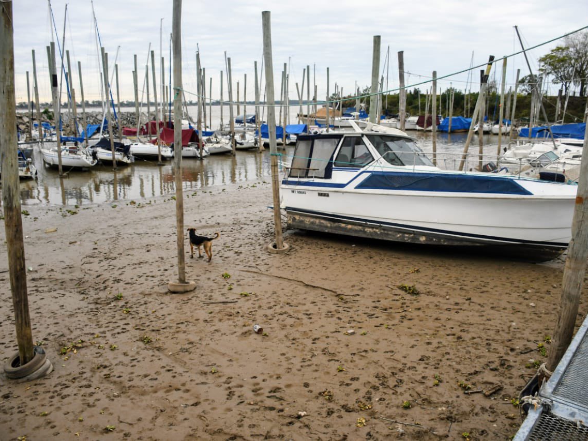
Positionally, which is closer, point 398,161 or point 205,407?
point 205,407

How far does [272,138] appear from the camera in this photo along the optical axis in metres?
9.57

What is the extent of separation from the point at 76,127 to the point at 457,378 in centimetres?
3334

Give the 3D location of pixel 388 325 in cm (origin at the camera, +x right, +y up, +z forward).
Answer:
(132, -148, 611)

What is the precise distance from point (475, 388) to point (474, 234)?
4.43 m

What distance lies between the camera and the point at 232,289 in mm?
7693

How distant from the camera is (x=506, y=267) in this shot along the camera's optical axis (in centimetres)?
832

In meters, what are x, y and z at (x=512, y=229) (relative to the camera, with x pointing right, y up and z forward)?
(4.12, -0.17, 8.14)

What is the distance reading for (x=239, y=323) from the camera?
6.37 m

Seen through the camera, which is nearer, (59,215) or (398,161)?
(398,161)

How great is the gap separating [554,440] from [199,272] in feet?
22.7

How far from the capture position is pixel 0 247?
36.3ft

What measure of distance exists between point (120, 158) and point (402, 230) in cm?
2292

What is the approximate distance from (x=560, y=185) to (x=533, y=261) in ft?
5.32

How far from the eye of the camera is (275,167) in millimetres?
9262

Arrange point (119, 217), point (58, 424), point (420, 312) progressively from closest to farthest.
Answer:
point (58, 424), point (420, 312), point (119, 217)

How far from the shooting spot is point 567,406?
2.96 m

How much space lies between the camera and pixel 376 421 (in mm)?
4212

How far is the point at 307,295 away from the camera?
7329 millimetres

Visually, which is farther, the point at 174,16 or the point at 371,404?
the point at 174,16

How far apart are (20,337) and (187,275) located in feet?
11.6

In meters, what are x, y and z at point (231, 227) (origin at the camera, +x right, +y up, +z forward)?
(-1.74, -0.19, 12.35)

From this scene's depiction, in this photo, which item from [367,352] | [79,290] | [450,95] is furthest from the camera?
[450,95]
